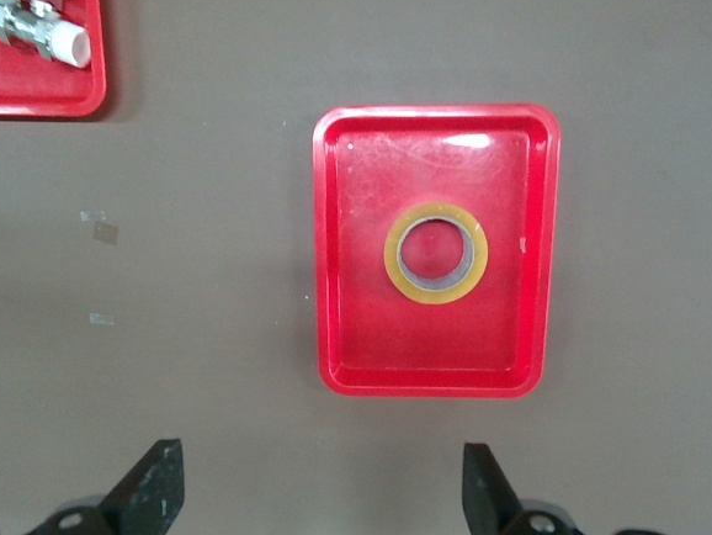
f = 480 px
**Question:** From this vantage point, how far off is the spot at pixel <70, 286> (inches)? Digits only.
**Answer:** 23.7

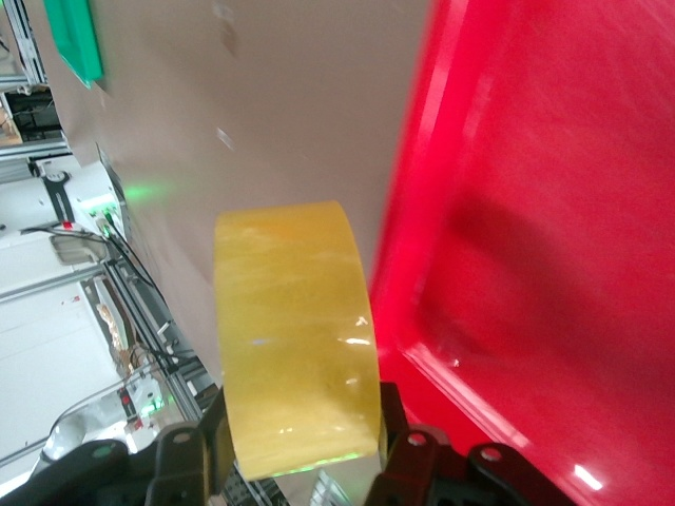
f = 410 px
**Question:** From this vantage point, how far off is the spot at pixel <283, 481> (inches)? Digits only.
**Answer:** 28.5

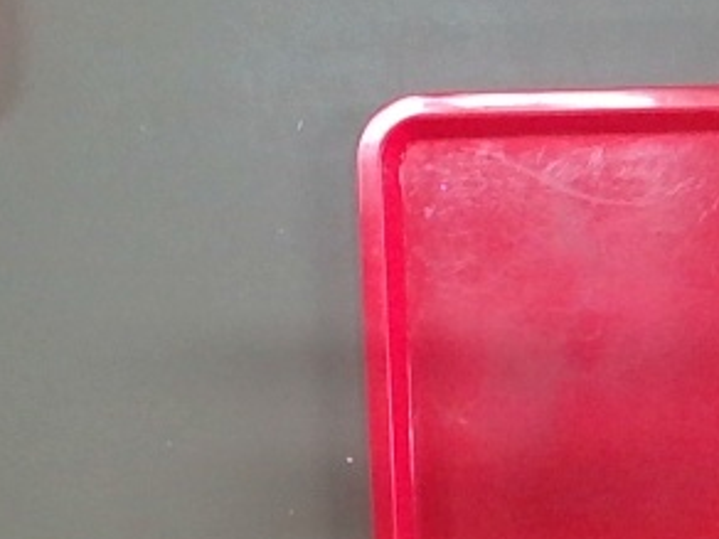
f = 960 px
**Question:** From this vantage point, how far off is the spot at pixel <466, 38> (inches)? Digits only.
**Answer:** 21.9

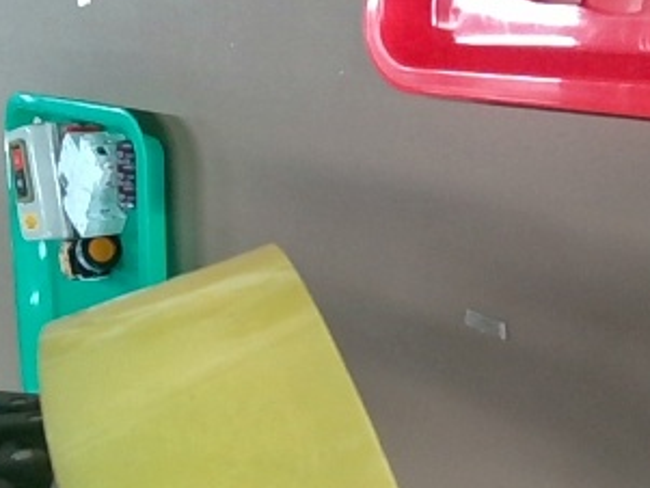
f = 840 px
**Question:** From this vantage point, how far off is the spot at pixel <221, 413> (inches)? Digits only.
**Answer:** 6.6

